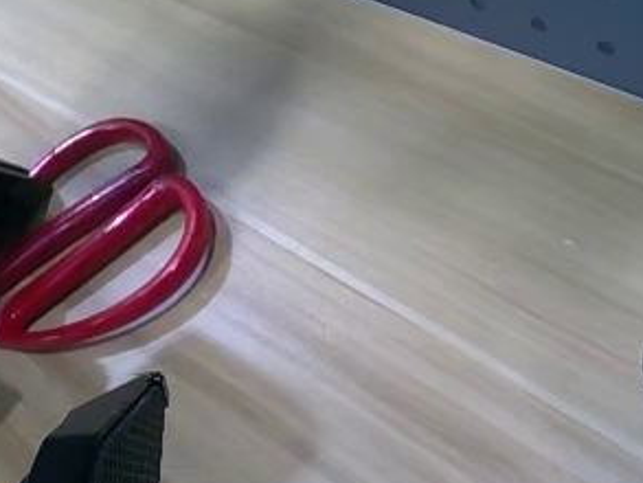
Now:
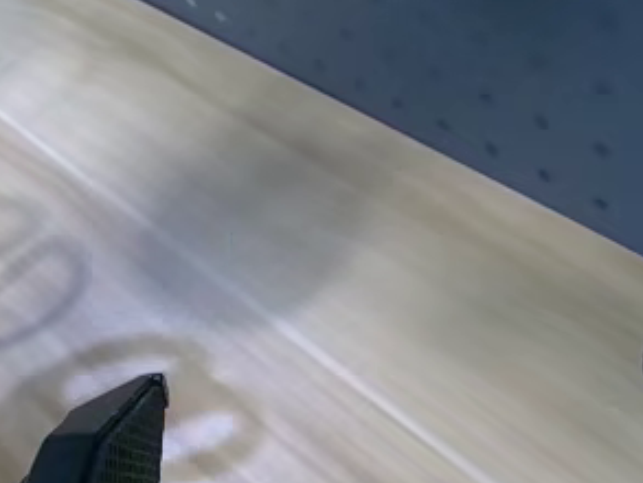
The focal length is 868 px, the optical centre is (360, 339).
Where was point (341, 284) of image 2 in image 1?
[278, 151]
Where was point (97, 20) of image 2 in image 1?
out of view
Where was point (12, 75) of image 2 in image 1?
out of view
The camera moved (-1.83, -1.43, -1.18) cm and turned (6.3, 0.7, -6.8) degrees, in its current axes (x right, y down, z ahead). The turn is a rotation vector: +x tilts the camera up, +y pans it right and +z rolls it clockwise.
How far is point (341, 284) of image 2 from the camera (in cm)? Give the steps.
In image 1: (278, 151)
Lens distortion: small
Without the rotation = (278, 151) rotated by (-6.3, -0.7, 6.8) degrees = (286, 240)
Disparity in x = 286 − 341 = -55 px
Pixels from centre = 286 − 360 = -74 px
Depth = (focal length × move right − pixels from centre × move ahead) / disparity = (868 × (-1.83) − (-74) × (-1.18)) / (-55) = (-1588.44 − 87.32) / (-55) = -1675.76 / (-55) = 30.5 cm
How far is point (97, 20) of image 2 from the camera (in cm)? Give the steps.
In image 1: out of view, so can't triangulate
Depth ≈ 42.6 cm
